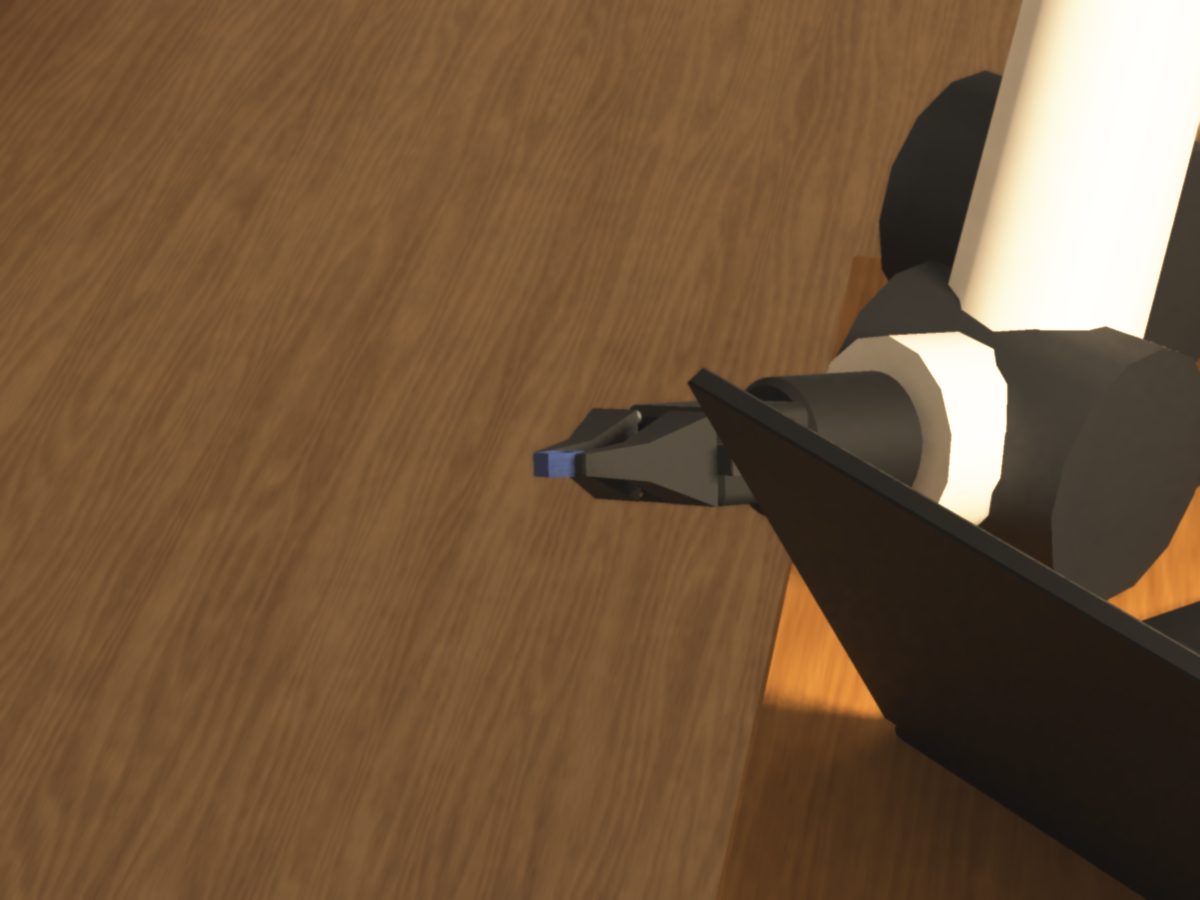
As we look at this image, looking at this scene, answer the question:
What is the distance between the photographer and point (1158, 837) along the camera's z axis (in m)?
1.273

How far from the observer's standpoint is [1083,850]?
1351 millimetres

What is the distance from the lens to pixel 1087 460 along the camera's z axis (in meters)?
1.466

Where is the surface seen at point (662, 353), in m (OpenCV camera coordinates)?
(0.058, -0.090, 3.656)

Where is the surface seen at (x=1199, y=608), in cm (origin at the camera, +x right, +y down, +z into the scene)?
(23.0, 6.1, 150.2)

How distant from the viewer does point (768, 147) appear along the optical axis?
13.610ft

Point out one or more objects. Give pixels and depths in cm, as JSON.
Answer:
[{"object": "nut", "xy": [554, 463], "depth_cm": 138.4}]

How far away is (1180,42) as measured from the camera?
1506mm

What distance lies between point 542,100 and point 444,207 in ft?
1.088

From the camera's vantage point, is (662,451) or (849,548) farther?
(662,451)

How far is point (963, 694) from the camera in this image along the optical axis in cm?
132.2

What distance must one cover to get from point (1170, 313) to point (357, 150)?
8.431 feet

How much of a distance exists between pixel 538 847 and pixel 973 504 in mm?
1419

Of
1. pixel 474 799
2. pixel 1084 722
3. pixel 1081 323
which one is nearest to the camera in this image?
pixel 1084 722

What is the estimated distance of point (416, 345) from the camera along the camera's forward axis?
3.644 metres

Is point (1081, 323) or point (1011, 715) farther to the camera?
point (1081, 323)

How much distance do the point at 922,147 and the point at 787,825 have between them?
34.0 cm

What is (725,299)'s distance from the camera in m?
3.778
